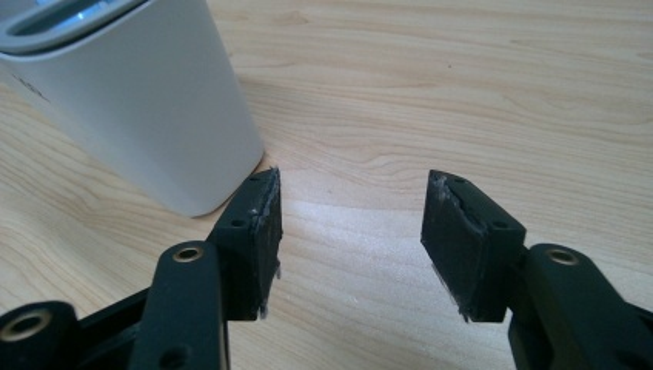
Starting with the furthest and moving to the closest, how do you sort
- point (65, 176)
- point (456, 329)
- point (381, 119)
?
point (65, 176)
point (381, 119)
point (456, 329)

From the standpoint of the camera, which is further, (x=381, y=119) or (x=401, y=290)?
(x=381, y=119)

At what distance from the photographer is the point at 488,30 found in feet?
0.85

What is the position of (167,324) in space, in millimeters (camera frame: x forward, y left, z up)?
(51, 24, -22)

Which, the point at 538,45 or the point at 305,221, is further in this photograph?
the point at 538,45

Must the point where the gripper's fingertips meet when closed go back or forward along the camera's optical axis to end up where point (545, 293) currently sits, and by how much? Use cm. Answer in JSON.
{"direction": "back", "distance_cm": 5.2}

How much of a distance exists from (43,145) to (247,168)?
19.0 cm

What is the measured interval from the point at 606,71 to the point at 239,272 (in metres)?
0.26

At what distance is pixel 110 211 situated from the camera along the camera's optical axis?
0.21 m

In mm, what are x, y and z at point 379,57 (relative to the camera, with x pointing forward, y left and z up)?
(260, -42, 99)

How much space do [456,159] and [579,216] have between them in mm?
65

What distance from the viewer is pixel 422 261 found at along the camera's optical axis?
0.16m

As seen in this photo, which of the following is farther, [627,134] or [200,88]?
[627,134]

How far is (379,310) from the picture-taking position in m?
0.15

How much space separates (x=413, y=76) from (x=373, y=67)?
0.03m

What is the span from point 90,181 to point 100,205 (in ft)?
0.10

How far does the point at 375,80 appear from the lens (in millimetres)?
244

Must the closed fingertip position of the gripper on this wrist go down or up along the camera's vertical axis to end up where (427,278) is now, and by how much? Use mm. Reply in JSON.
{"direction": "down", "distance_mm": 37}

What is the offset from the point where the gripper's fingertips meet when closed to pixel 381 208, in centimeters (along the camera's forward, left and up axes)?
(6.9, -2.1, -0.6)

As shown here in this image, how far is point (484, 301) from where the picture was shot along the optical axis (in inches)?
2.96

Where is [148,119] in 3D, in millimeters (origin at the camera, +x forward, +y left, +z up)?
(142, 76, 28)

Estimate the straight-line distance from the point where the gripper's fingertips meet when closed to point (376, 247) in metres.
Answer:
0.06

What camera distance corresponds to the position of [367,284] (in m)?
0.16

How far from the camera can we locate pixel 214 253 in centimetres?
6.8

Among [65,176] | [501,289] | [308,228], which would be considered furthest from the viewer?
[65,176]

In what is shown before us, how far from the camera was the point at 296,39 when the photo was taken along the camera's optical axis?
29.5 cm

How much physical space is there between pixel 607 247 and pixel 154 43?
0.21 metres
